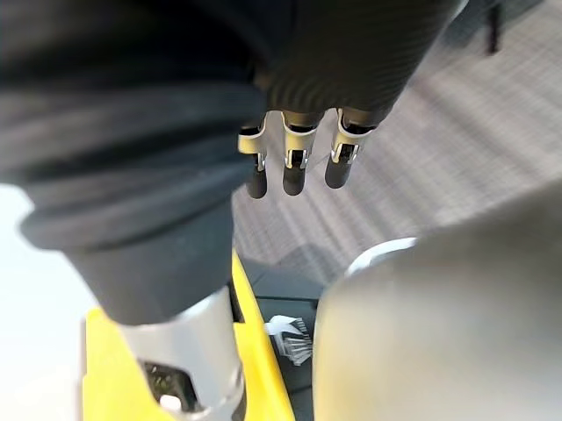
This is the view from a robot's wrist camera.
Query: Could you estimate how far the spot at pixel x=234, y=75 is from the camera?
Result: 0.049 metres.
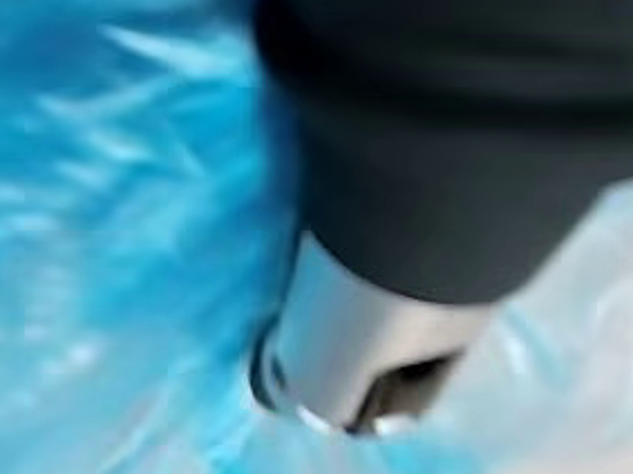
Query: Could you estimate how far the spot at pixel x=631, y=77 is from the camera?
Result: 0.072 metres.
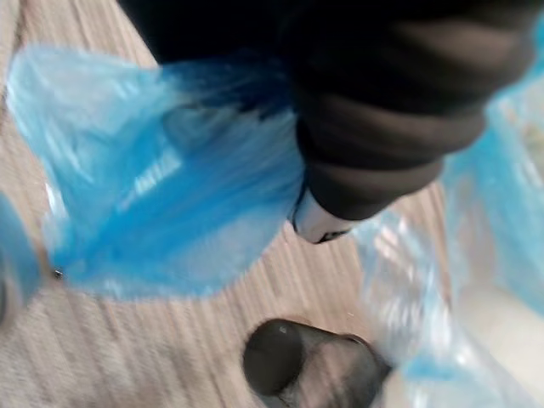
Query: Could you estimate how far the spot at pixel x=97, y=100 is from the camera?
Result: 0.099 metres.
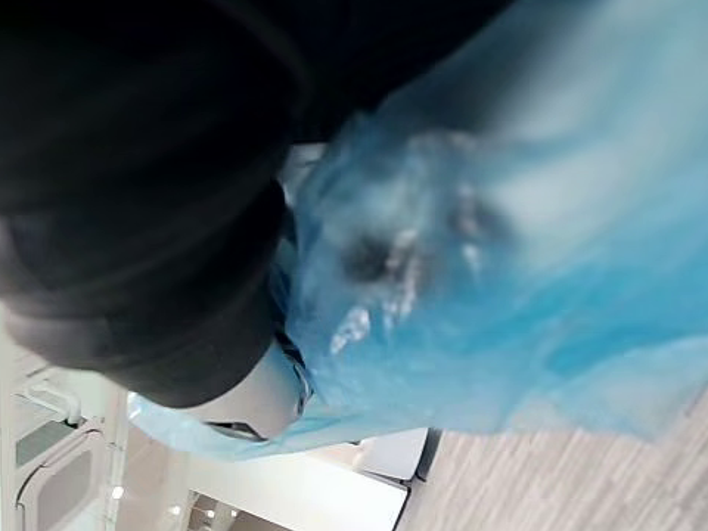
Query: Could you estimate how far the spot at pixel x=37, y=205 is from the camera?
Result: 0.045 metres.
